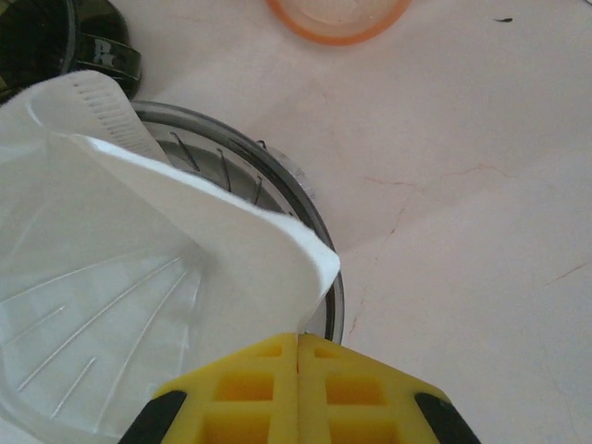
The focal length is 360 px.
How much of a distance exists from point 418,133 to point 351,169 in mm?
52

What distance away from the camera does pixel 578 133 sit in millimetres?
250

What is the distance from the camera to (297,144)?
0.25 meters

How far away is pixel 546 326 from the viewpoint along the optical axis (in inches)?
10.70

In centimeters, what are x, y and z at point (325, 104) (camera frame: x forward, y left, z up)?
(24.9, -2.1, 8.0)

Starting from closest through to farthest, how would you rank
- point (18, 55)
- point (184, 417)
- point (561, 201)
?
1. point (184, 417)
2. point (18, 55)
3. point (561, 201)

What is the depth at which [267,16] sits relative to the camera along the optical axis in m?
0.24

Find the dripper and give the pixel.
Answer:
(249, 176)

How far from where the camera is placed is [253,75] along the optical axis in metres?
0.25

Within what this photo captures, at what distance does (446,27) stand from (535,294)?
202mm

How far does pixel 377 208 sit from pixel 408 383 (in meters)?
0.20

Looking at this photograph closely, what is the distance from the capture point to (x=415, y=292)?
0.27m

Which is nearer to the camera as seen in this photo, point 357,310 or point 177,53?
point 177,53

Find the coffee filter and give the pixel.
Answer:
[139,241]

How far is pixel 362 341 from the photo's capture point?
27.6 cm

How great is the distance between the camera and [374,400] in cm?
7.0

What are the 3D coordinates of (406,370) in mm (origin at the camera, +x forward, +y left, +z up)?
(279, -87, -115)

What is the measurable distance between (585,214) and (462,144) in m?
0.10

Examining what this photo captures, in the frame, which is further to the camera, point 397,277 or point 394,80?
point 397,277
